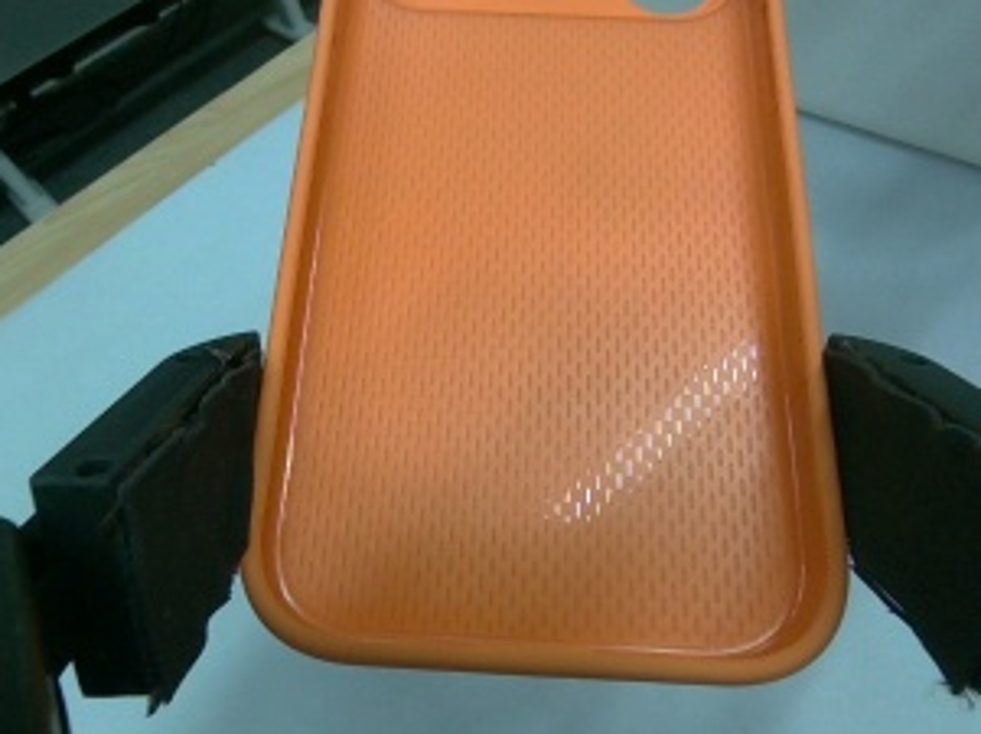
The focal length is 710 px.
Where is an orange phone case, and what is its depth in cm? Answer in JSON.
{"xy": [545, 507], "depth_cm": 9.2}
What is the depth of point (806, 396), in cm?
9.0
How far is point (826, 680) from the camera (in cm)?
18.2
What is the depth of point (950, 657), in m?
0.067
